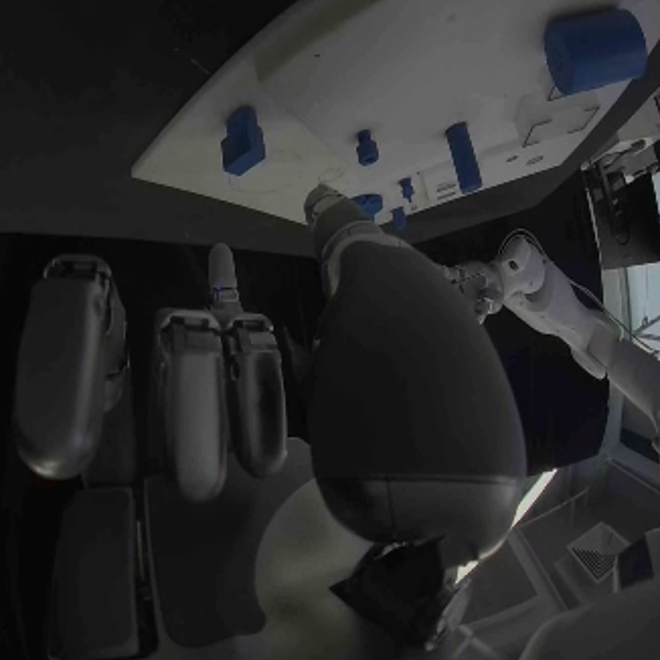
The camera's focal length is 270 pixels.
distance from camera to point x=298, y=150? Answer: About 177 mm.
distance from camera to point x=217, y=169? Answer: About 166 mm.
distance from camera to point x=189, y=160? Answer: About 145 mm.
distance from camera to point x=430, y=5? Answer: About 70 mm.
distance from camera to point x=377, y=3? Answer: About 68 mm.
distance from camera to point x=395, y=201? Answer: About 343 mm.
